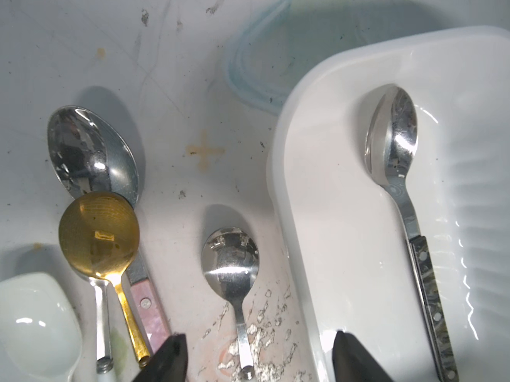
For the tool to point directly at the dark handle, does it move up or down in the camera picture?
Answer:
down
Along the hand's own axes, what displacement gets it to the gold spoon at column 99, row 227?
Answer:
left: 90 millimetres, up: 3 millimetres, forward: 57 millimetres
How big is the gap between the gripper tips and the large silver spoon at column 392, row 132?
Answer:
about 128 millimetres
What is the current distance between the fingertips and the white spoon at column 35, row 320?
Answer:
about 135 millimetres
Please report the left/right offset of the dark handle from the gripper.
Answer:
right: 129 millimetres
How far does the TCP still need to travel forward to reach the level of the dark handle?
Answer:
about 58 millimetres
